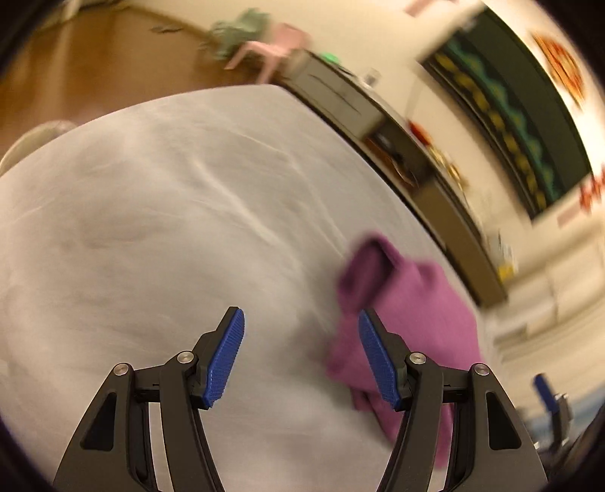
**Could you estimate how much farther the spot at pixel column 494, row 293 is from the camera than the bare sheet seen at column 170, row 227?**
about 108.3 centimeters

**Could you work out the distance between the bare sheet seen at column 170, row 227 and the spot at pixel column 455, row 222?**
about 147.9 centimeters

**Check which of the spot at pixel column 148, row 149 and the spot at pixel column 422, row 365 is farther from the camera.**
the spot at pixel column 148, row 149

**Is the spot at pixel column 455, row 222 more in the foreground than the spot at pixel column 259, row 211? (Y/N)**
N

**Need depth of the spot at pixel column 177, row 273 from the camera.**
about 15.9 centimeters

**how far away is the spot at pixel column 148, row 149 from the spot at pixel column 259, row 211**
about 13.5 centimeters

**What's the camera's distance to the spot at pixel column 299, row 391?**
about 16.8 centimeters

